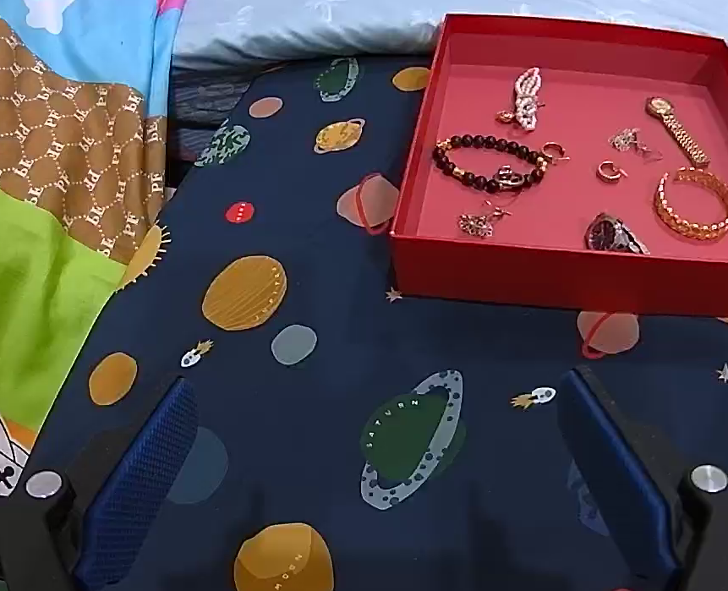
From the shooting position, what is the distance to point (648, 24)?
0.35 meters

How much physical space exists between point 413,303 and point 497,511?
118mm

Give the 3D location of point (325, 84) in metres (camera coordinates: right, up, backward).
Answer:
(-0.034, 0.181, -0.420)

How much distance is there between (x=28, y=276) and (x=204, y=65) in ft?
0.84

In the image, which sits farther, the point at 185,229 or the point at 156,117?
the point at 156,117

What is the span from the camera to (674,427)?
21.3 cm

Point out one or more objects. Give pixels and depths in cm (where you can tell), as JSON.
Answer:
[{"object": "navy planet-print cloth", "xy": [373, 442], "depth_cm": 23.7}, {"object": "dark bead bracelet", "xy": [487, 163]}, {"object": "dark watch", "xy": [613, 236], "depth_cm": 26.2}, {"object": "pearl clip", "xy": [526, 96], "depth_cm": 34.8}, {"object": "shallow red tray", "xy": [610, 277], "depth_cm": 22.9}, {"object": "gold cuff bangle", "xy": [695, 204]}]

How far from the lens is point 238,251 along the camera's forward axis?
1.047 ft

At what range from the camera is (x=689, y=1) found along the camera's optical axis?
1.234ft

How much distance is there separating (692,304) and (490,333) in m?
0.11

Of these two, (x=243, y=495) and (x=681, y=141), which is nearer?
(x=243, y=495)

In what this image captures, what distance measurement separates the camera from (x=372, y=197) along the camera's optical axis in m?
0.33

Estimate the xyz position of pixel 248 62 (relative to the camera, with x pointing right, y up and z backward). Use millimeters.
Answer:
(-110, 215, -441)

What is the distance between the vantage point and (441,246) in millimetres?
238

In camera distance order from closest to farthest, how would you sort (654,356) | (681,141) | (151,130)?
(654,356), (681,141), (151,130)

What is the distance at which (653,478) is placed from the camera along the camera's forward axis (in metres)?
0.07

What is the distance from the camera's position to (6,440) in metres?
0.28

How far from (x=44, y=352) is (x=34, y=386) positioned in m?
0.03
